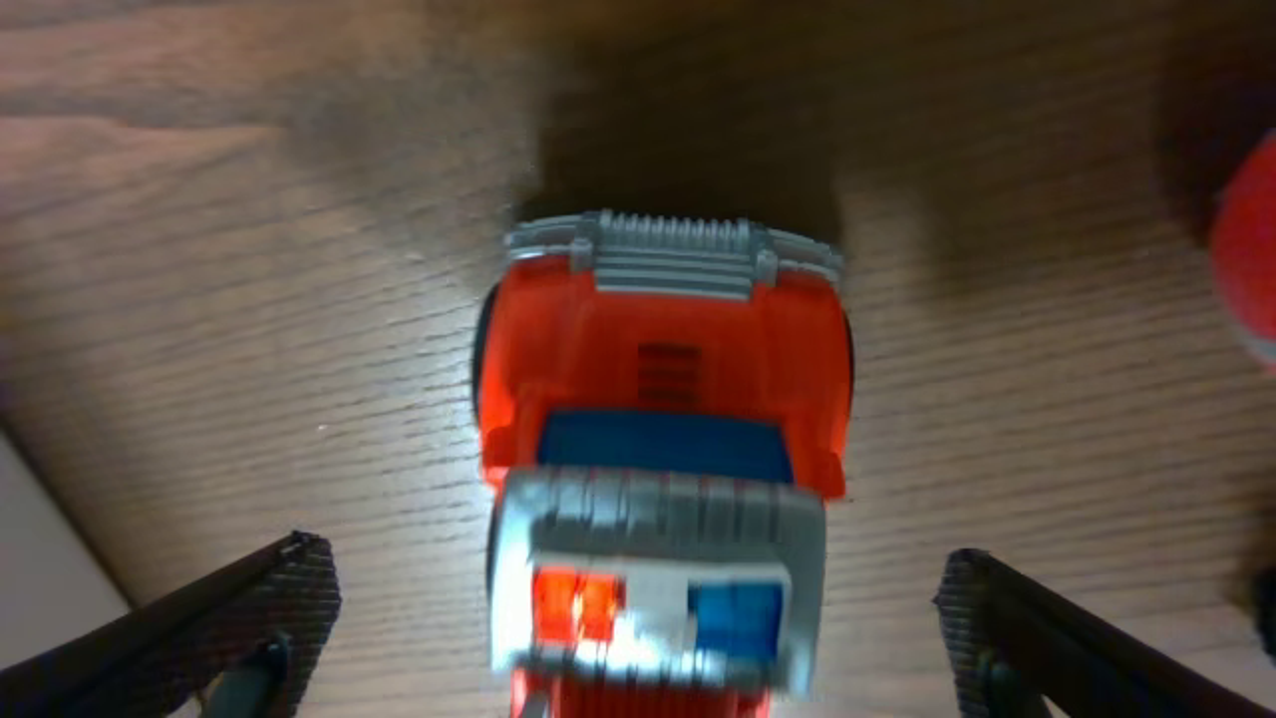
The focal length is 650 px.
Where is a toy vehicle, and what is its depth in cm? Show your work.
Position in the image: (662, 346)
Edge pixels: (483, 464), (840, 464)
Apparent size = 840 − 483 = 357 px
Physical size ≈ 5.0 cm
Distance from the camera = focal length × physical size / apparent size = 650 × 5.0 / 357 = 9.1 cm
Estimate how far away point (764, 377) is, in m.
0.091
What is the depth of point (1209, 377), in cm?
13.3
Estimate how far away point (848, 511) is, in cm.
15.1
